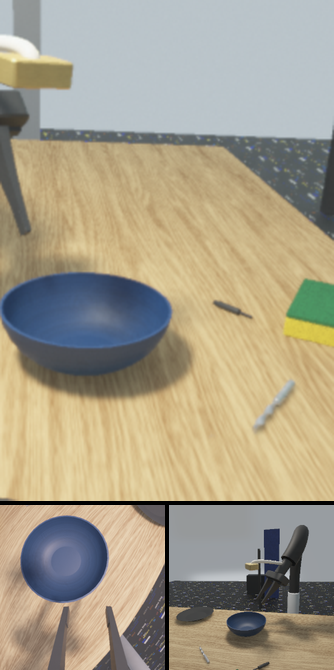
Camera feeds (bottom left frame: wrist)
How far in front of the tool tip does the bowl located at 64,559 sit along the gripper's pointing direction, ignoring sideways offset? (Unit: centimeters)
13.3 cm.
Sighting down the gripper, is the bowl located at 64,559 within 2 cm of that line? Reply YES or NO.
NO.
